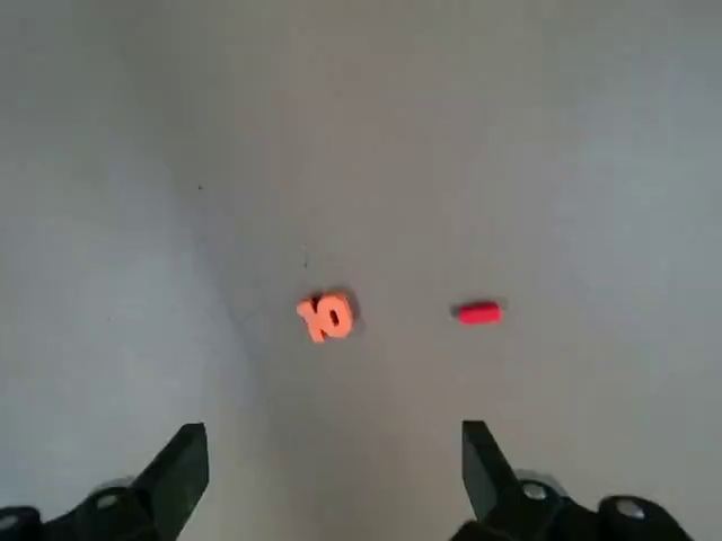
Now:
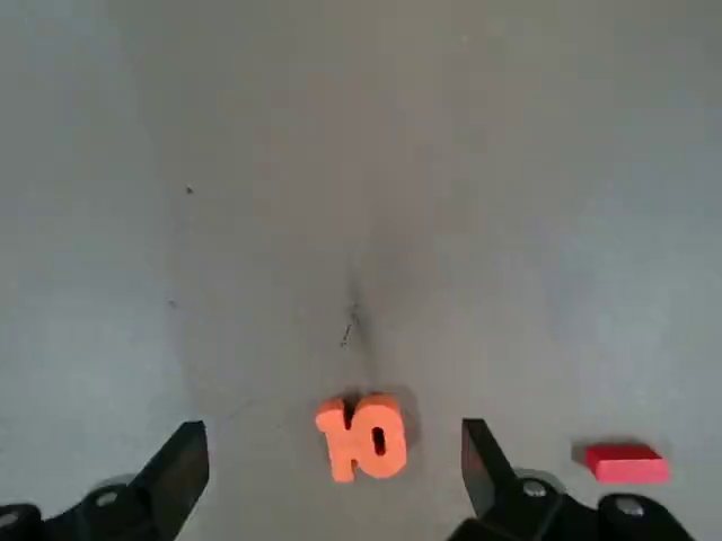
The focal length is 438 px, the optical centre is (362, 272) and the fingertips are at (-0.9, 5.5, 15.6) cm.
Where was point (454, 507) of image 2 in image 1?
[385, 350]
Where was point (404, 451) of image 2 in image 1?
[349, 321]
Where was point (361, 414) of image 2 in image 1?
[322, 304]
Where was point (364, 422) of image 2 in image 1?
[325, 308]
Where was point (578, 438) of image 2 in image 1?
[452, 303]
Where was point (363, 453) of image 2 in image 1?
[326, 325]
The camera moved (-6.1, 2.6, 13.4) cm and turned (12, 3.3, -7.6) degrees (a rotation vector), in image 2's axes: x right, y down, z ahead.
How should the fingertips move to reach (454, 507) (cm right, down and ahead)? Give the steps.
In image 1: (385, 350)
Lens distortion: small
Without the rotation = (385, 350) rotated by (-12, -3.3, 7.6) degrees = (343, 450)
Shift in x = 343 - 454 = -111 px
Pixels from centre = 343 - 362 = -19 px
Depth = (focal length * move right - pixels from centre * move ahead) / shift = (438 * (-6.1) - (-19) * 13.4) / (-111) = (-2671.8 - (-254.6)) / (-111) = -2417.2 / (-111) = 21.8 cm
Right of the camera = (x - centre x) * depth / focal length = (454 - 362) * 21.8 / 438 = 4.6 cm
Down from the camera = (y - centre y) * depth / focal length = (507 - 272) * 21.8 / 438 = 11.7 cm
From the fingertips = (right, down, depth) - fingertips = (4.6, 11.7, 21.8) - (-0.9, 5.5, 15.6) = (5.5, 6.2, 6.2) cm
Would the fingertips close on that exact spot? no
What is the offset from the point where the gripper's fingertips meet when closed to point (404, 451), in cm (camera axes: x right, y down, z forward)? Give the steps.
In image 1: (349, 321)
Lens distortion: small
Without the rotation = (349, 321) rotated by (-12, -3.3, 7.6) degrees = (309, 414)
Shift in x = 309 - 404 = -95 px
Pixels from centre = 309 - 362 = -53 px
Depth = (focal length * move right - pixels from centre * move ahead) / shift = (438 * (-6.1) - (-53) * 13.4) / (-95) = (-2671.8 - (-710.2)) / (-95) = -1961.6 / (-95) = 20.6 cm
Right of the camera = (x - centre x) * depth / focal length = (404 - 362) * 20.6 / 438 = 2.0 cm
Down from the camera = (y - centre y) * depth / focal length = (451 - 272) * 20.6 / 438 = 8.4 cm
From the fingertips = (right, down, depth) - fingertips = (2.0, 8.4, 20.6) - (-0.9, 5.5, 15.6) = (2.9, 2.9, 5.0) cm
Would the fingertips close on that exact spot? no
